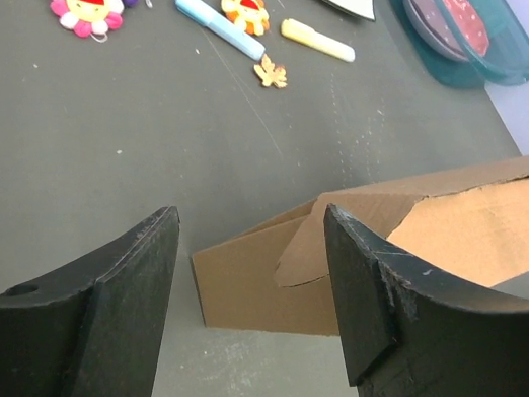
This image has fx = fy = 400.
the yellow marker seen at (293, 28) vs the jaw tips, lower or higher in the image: higher
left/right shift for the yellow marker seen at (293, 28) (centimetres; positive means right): 6
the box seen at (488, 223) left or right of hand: right
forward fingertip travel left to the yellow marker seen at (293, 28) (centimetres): 39
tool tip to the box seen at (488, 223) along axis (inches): 2
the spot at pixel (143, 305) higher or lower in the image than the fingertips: lower
